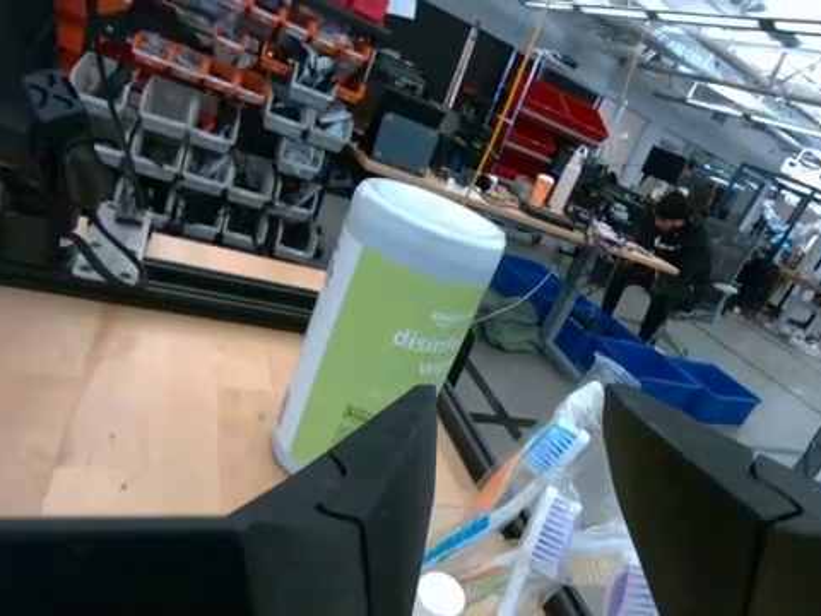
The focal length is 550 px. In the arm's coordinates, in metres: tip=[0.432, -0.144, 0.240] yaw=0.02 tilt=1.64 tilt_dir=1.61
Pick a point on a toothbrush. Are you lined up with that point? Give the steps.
Toothbrush: at (553, 524)
Where the gripper would land if lowered straight down: below the image
Gap right in the image: about 0.057 m
Gap up in the image: about 0.083 m
Image right, in the arm's axes = (cos(yaw), sin(yaw)) = (cos(0.02), sin(0.02)) = (1.000, 0.020)
Image up, in the arm's axes = (-sin(yaw), cos(yaw)) = (-0.020, 1.000)
Move = gap right * image right + gap up * image up = 0.057 * (1.000, 0.020) + 0.083 * (-0.020, 1.000) = (0.055, 0.084) m
Goal = tip + move = (0.432, -0.144) + (0.055, 0.084) = (0.487, -0.060) m
Distance to move = sqrt(0.055^2 + 0.084^2) = 0.100 m
Lined up (within 0.02 m)? 0.100 >= 0.02, so no
